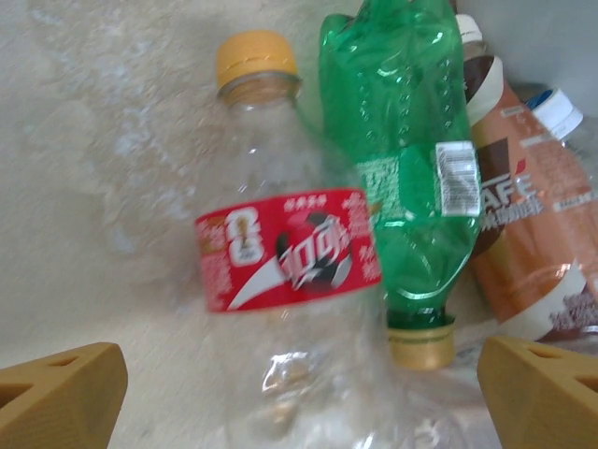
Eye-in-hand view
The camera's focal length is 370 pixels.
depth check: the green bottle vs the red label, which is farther The green bottle.
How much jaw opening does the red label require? Approximately 3.0 cm.
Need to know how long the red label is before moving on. Approximately 5.4 cm.
